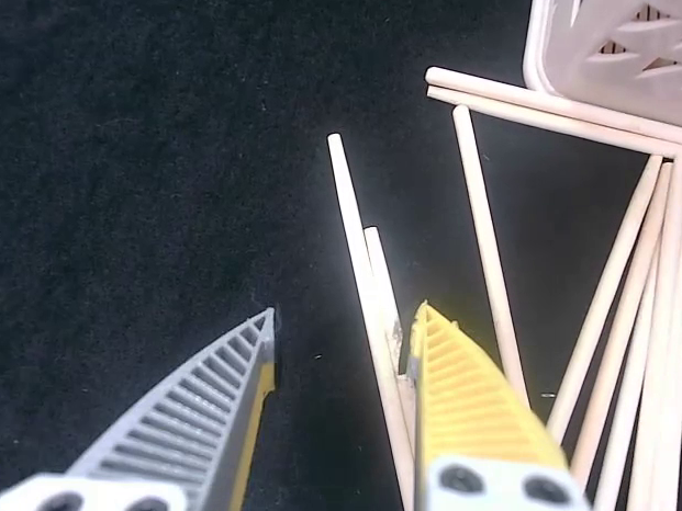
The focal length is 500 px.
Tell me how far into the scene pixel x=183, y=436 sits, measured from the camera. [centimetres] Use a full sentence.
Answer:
Pixel x=183, y=436 is at a depth of 9.1 cm.
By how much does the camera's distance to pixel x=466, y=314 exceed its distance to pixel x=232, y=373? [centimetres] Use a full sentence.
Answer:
In this image, pixel x=466, y=314 is behind pixel x=232, y=373 by roughly 5.9 cm.
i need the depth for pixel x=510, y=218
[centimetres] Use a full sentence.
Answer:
Along the camera's viewing axis, pixel x=510, y=218 is 17.7 cm out.
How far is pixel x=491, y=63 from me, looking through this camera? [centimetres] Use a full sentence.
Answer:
The distance between the lens and pixel x=491, y=63 is 19.1 cm.
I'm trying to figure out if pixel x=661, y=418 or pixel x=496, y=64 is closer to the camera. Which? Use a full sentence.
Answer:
Comparing pixel x=661, y=418 and pixel x=496, y=64, the smaller distance from the camera belongs to pixel x=661, y=418.
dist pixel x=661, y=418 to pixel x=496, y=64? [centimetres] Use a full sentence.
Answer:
As the crow flies, pixel x=661, y=418 to pixel x=496, y=64 is 13.6 cm.
